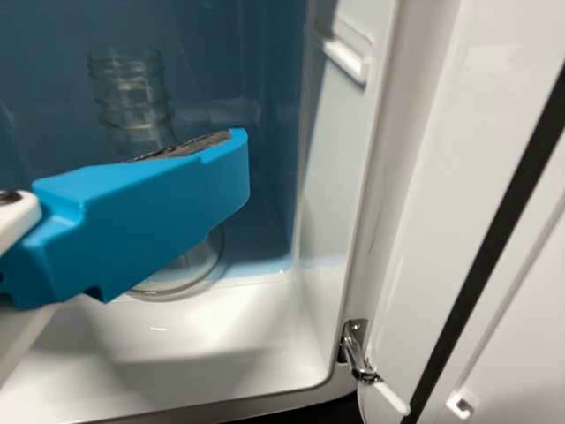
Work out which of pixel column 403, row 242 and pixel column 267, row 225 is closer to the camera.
Pixel column 403, row 242.
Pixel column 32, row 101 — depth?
28.0 centimetres.
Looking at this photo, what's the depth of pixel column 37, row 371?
21.0 centimetres.
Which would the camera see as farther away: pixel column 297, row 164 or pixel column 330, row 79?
Pixel column 297, row 164.
